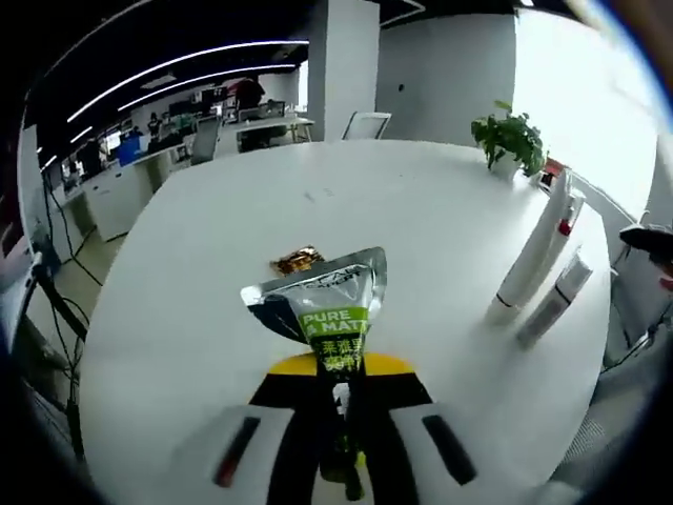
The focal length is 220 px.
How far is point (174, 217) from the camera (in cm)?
38.8
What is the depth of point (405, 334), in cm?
20.3
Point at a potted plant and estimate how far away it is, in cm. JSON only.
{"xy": [509, 137], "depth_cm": 60.3}
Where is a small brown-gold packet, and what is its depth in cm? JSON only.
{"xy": [297, 259], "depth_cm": 28.8}
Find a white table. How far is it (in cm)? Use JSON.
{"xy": [210, 264], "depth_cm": 27.5}
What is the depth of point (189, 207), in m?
0.42
